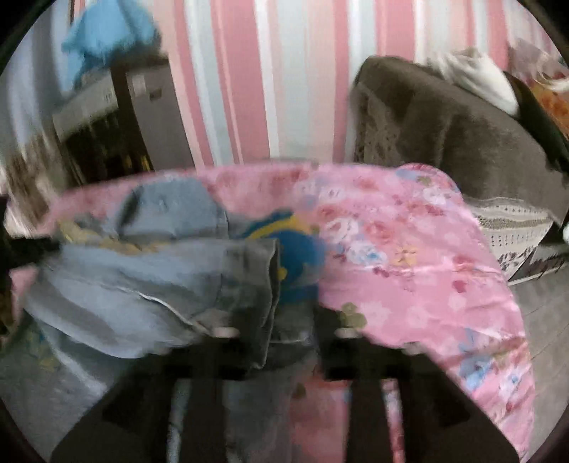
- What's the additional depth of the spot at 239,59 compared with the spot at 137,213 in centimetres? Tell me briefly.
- 25.6cm more distance.
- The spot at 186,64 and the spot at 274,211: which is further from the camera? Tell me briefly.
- It would be the spot at 186,64.
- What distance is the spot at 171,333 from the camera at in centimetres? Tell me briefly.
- Approximately 12.7cm.
